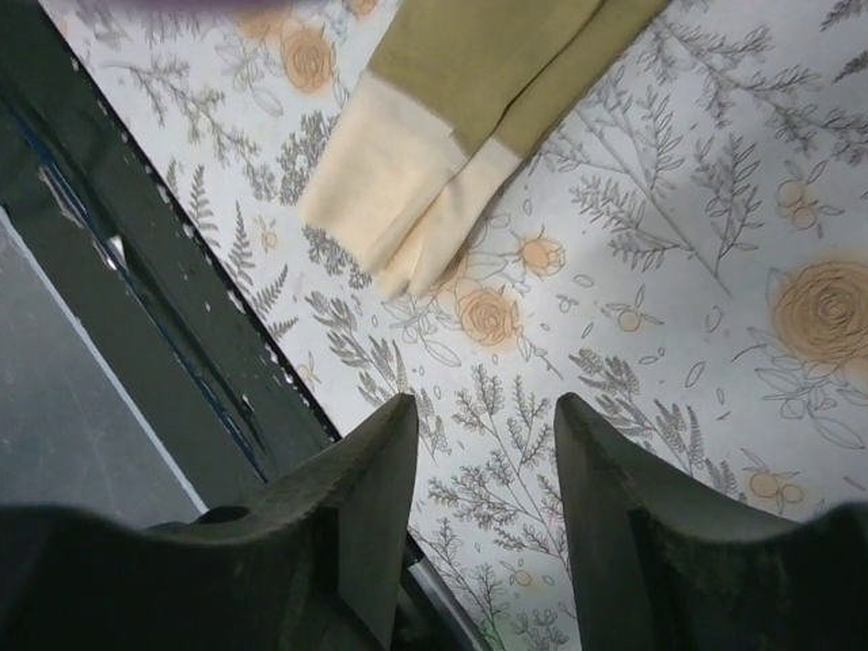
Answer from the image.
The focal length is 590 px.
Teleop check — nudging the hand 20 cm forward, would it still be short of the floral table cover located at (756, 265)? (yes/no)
No.
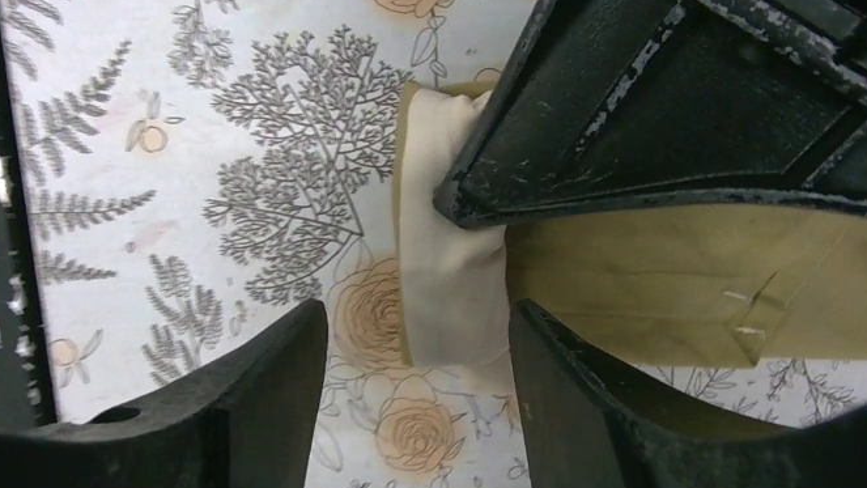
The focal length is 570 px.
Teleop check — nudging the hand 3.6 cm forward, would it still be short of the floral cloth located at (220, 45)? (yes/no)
Yes.
